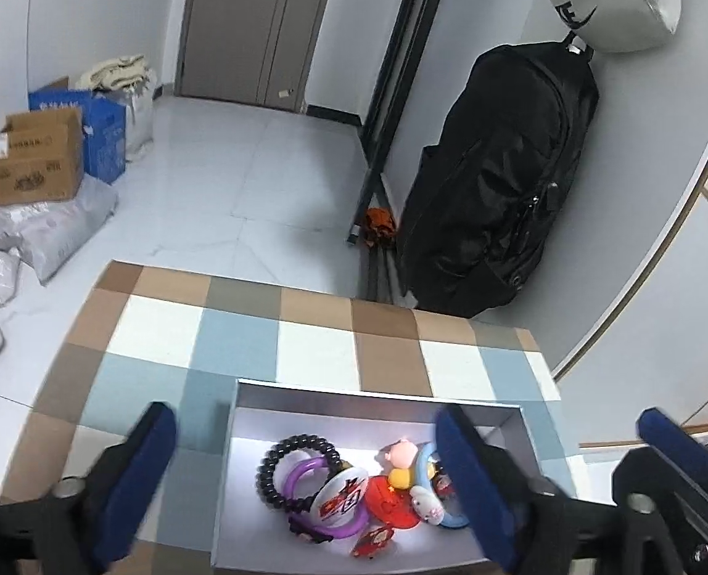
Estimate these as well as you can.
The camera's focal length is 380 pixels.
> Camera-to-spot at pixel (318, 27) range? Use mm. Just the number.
1908
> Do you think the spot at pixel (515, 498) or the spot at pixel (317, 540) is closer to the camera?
spot at pixel (515, 498)
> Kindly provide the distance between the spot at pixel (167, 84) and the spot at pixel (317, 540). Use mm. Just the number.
2590
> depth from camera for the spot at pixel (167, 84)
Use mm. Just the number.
1980
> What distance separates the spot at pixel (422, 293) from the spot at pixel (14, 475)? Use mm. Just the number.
573
